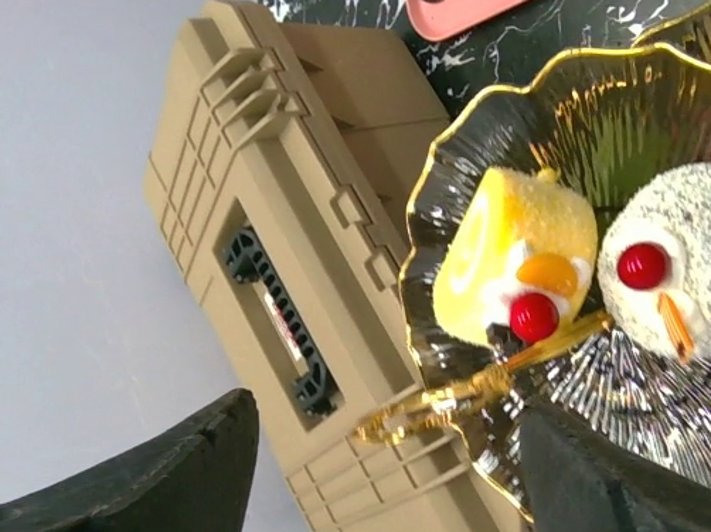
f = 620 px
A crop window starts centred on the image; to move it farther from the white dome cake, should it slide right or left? left
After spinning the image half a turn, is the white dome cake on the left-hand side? yes
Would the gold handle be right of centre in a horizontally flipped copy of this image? no
